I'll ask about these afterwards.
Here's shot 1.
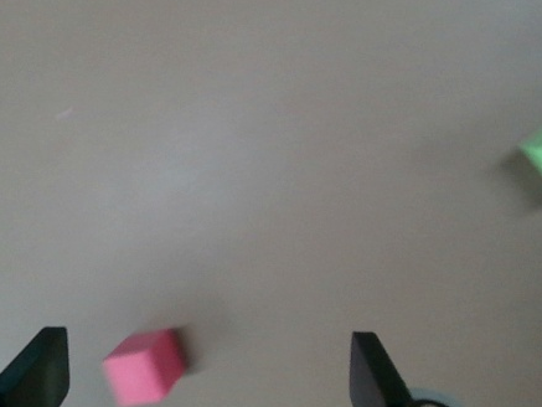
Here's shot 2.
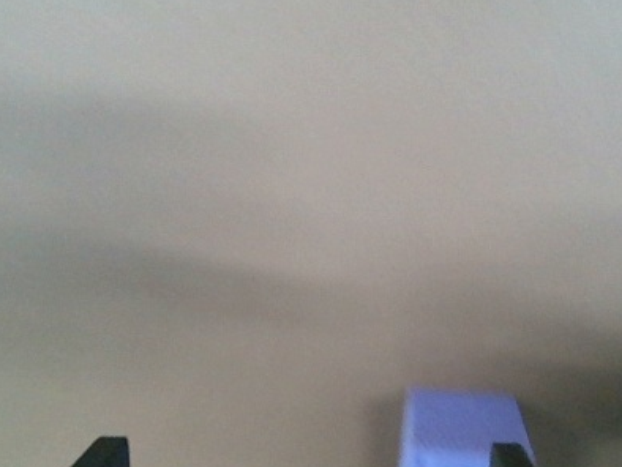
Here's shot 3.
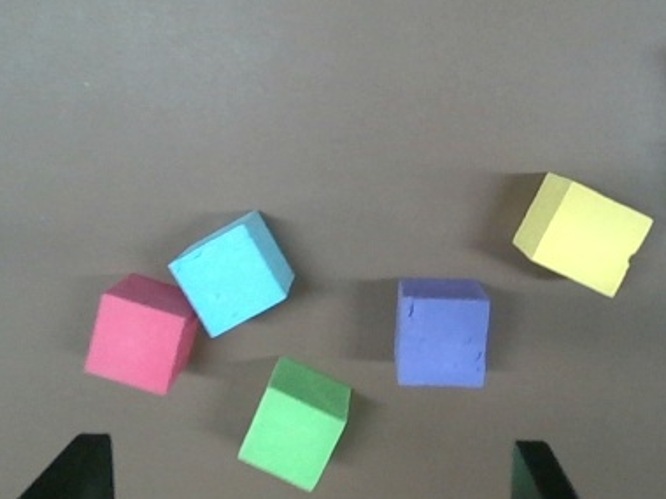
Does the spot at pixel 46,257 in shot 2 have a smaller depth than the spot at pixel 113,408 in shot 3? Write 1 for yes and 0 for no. 1
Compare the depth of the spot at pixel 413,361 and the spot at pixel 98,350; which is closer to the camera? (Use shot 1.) the spot at pixel 413,361
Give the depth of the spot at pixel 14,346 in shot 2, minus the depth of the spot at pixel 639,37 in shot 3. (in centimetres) -10.8 cm
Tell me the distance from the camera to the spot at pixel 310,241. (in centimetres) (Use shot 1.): 52.3 cm
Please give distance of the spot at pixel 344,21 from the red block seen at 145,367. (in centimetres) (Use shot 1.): 42.4 cm
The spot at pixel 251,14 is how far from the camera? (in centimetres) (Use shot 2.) 29.4 cm
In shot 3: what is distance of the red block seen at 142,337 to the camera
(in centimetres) 47.5 cm
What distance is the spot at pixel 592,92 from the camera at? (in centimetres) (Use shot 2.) 28.0 cm
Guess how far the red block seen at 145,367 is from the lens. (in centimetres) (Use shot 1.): 53.6 cm
